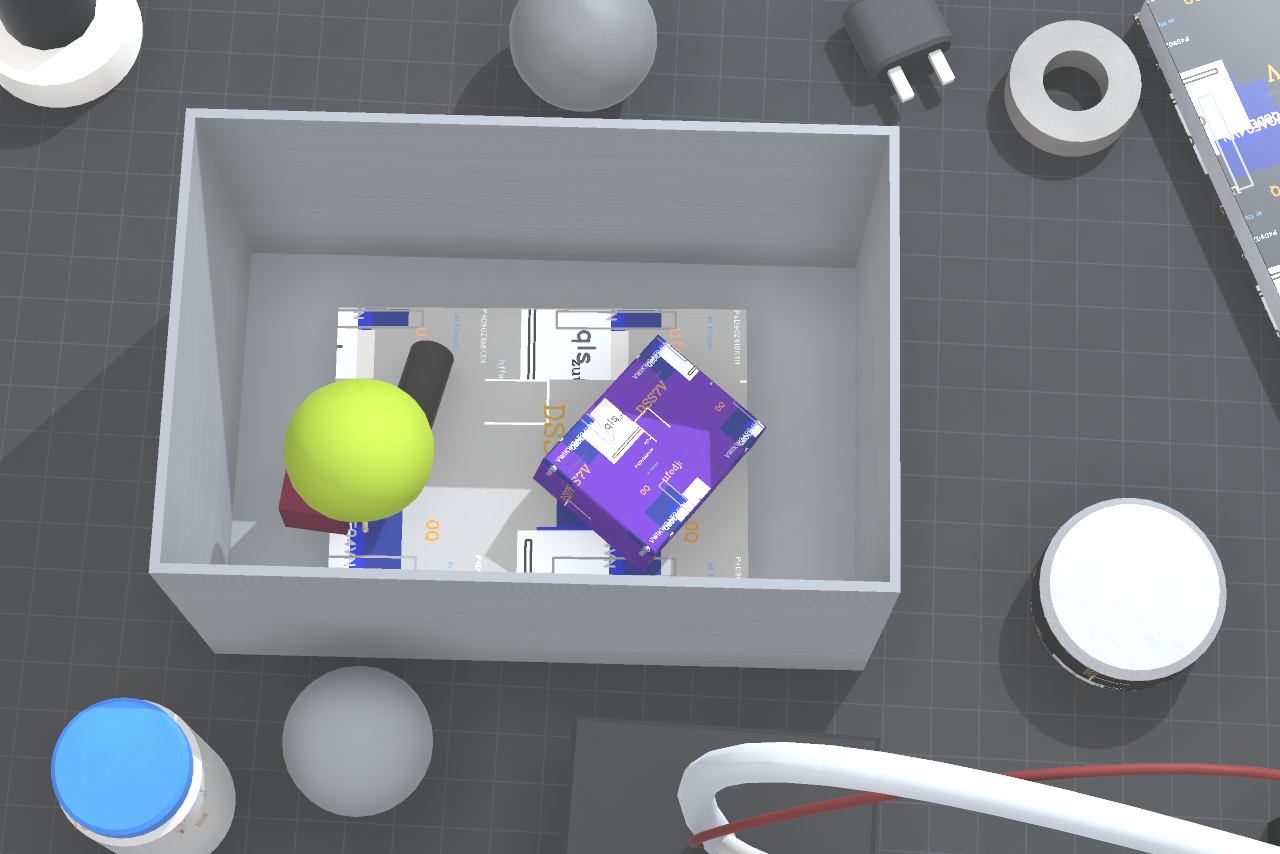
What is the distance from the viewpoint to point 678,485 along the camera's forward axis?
1.15 metres

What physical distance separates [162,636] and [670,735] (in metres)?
0.28

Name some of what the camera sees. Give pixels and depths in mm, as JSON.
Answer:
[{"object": "box", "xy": [648, 452], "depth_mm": 1155}]

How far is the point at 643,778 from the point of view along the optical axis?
1032mm

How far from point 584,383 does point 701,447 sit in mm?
72

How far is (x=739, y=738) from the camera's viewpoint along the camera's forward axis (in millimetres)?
1037

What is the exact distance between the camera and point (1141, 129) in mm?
1258

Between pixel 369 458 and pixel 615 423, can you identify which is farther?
pixel 615 423

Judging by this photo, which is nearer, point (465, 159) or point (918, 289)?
point (465, 159)

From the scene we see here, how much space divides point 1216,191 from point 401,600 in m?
0.46

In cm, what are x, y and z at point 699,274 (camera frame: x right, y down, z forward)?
(2.9, -7.3, 123.3)

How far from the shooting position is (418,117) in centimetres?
107.5

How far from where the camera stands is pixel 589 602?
105.4 cm

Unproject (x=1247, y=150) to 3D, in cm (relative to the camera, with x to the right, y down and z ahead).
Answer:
(29.1, -13.3, 122.8)

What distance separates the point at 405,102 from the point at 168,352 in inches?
10.31

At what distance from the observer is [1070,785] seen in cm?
116.9

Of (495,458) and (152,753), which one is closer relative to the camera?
(152,753)

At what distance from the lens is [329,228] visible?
120.0 centimetres
